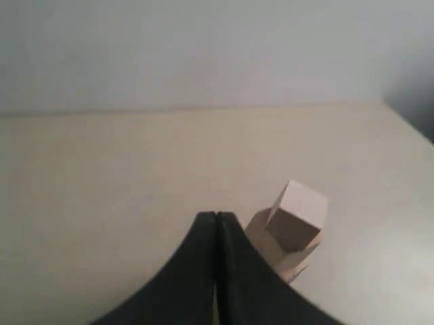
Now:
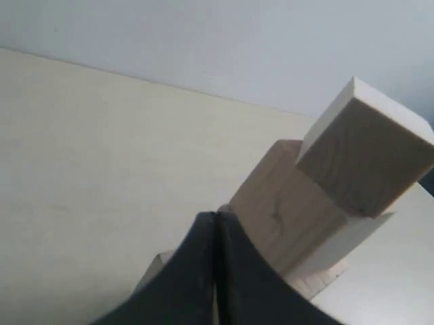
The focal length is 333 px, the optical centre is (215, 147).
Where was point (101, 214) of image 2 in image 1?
[175, 232]
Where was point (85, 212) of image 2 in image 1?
[166, 232]
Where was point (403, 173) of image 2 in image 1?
[304, 237]
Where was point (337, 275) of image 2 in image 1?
[301, 270]
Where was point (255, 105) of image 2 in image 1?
[278, 107]
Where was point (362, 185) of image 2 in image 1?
[291, 240]
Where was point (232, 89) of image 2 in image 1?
[256, 100]
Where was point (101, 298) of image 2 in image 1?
hidden
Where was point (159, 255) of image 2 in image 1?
hidden
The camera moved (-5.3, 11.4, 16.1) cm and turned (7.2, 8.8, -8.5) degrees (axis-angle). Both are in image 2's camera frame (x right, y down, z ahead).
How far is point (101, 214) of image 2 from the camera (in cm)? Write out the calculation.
In image 1: (175, 232)
Lens distortion: small
With the camera's turn undone = (175, 232) rotated by (-7.2, -8.8, 8.5) degrees = (103, 271)
Parallax in y = 271 - 214 = 57 px
Pixels from centre = 271 - 147 = 124 px
Depth = (focal length * move down - pixels from centre * move ahead) / parallax = (333 * 11.4 - 124 * 16.1) / 57 = (3796.2 - 1996.4) / 57 = 1799.8 / 57 = 31.6 cm
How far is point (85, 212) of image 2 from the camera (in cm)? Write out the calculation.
In image 1: (166, 232)
Lens distortion: small
With the camera's turn undone = (166, 232) rotated by (-7.2, -8.8, 8.5) degrees = (93, 270)
Parallax in y = 270 - 212 = 58 px
Pixels from centre = 270 - 147 = 123 px
Depth = (focal length * move down - pixels from centre * move ahead) / parallax = (333 * 11.4 - 123 * 16.1) / 58 = (3796.2 - 1980.3) / 58 = 1815.9 / 58 = 31.3 cm
